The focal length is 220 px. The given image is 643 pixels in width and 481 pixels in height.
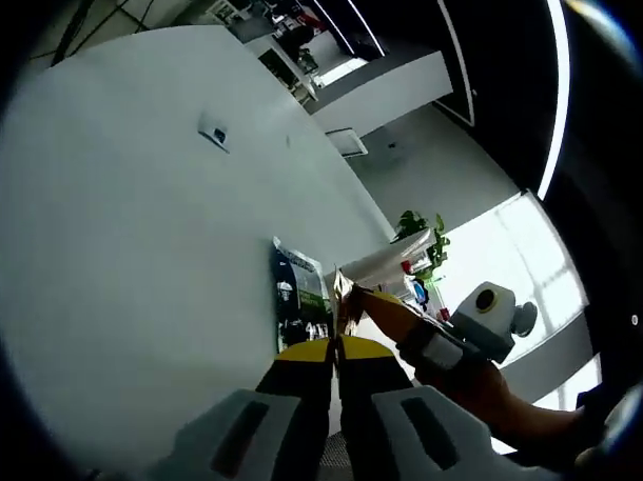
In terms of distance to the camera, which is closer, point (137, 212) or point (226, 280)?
point (137, 212)

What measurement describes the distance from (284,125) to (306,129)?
250 millimetres

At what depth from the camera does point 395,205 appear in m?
2.935

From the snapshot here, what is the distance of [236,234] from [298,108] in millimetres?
869

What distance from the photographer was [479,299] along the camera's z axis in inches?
7.18

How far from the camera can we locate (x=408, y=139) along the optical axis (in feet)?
10.494

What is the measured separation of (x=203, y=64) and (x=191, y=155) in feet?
0.972

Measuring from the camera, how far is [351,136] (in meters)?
1.231

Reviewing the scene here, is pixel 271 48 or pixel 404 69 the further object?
pixel 404 69

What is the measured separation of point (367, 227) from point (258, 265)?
0.709 m

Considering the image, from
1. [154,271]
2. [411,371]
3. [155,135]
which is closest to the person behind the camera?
[154,271]

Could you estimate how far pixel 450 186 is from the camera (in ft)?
8.505

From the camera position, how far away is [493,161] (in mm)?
2315

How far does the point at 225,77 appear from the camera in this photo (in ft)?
1.198

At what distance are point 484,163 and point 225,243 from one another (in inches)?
135.02

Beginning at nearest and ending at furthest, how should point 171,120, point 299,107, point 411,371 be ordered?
point 171,120 < point 411,371 < point 299,107

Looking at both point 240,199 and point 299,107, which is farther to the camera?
point 299,107

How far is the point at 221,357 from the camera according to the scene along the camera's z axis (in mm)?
147

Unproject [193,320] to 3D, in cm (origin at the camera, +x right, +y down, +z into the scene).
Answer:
(-9.9, 6.2, 14.3)

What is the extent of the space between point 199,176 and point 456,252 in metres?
2.768

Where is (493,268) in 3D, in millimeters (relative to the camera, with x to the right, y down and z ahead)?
(1986, 346, 1990)

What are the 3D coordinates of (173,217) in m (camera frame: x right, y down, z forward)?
(-0.132, -0.020, 0.165)

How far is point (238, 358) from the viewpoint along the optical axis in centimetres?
16.0
